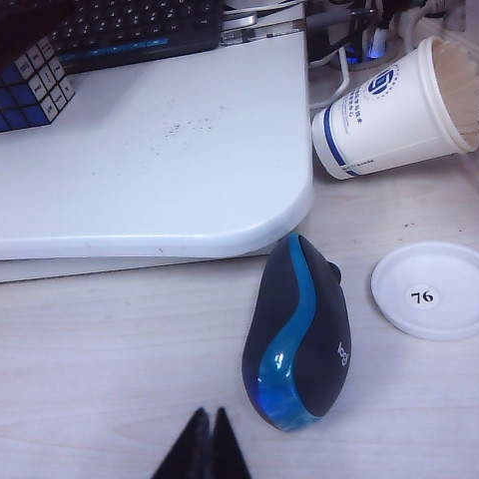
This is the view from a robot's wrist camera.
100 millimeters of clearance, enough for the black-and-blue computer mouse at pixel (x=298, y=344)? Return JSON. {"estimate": true}
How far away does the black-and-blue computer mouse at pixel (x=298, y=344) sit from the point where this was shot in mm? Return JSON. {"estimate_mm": 195}
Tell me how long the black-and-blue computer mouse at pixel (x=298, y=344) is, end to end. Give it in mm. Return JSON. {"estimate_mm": 86}
